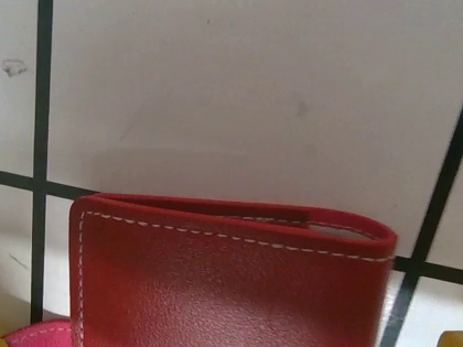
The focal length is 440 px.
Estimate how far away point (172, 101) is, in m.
0.105
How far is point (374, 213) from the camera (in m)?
0.105
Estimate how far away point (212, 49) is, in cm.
10.0
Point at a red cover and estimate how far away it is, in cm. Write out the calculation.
Pixel: (235, 312)
Edges: (73, 326), (376, 326)
Size in pixels = 376 - 73 = 303 px
Real size ≈ 7.3 cm
Depth = focal length · real size / size in pixels = 440 · 7.3 / 303 = 10.6 cm
